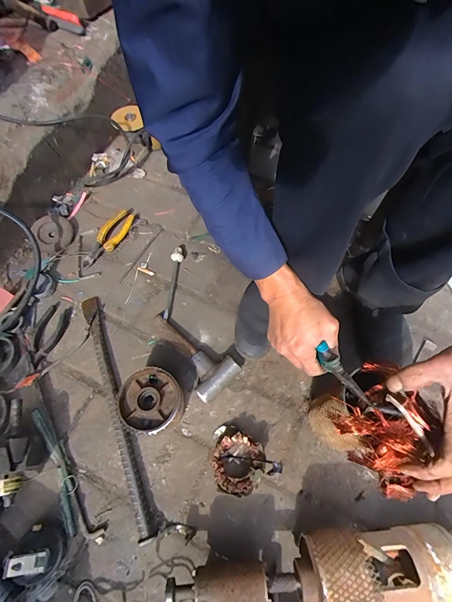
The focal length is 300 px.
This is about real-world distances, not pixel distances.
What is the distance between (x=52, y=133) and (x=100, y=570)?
83.3cm

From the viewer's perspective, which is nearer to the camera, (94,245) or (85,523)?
(85,523)

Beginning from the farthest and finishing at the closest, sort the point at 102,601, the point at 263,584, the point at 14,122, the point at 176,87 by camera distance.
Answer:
the point at 14,122 > the point at 102,601 > the point at 263,584 > the point at 176,87

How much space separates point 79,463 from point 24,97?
2.563ft

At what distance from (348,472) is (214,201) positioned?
1.607 ft

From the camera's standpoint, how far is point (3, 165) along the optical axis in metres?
0.63

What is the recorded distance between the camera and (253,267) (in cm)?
42.1

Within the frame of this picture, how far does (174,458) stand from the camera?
52.3 centimetres

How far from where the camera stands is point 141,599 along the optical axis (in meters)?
0.43

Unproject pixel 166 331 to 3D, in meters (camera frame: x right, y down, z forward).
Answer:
(-0.118, 0.061, 0.600)

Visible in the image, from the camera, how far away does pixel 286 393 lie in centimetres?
57.6

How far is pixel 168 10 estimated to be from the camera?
22.5 centimetres

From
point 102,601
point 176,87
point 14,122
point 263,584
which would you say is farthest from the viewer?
point 14,122

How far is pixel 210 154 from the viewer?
1.157ft

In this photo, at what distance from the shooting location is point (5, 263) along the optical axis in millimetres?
693

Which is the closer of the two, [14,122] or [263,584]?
[263,584]

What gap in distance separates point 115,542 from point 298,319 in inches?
17.88

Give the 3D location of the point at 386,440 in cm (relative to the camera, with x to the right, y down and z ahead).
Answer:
(17.3, 15.0, 32.7)

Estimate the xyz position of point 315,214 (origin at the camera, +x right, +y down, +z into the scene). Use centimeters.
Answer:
(9.4, -9.1, 31.9)

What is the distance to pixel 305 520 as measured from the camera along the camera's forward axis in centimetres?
48.5

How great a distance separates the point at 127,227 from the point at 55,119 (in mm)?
277

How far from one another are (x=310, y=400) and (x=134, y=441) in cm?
32.4

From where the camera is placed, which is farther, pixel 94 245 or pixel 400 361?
pixel 94 245
